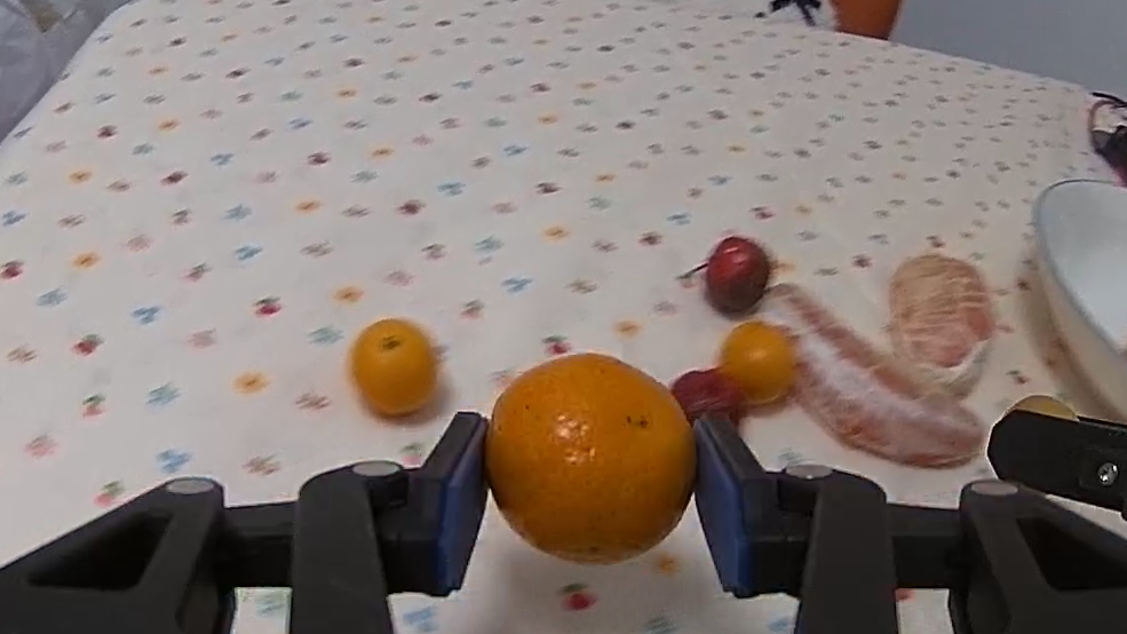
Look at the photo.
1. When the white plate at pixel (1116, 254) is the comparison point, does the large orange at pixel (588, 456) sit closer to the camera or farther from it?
closer
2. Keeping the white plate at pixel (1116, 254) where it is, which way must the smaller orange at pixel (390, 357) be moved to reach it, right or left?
right
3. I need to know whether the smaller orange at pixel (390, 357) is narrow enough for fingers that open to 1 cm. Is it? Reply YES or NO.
NO
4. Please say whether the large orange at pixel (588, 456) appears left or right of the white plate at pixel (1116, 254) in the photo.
left
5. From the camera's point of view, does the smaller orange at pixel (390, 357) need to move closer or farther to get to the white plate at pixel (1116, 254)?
farther
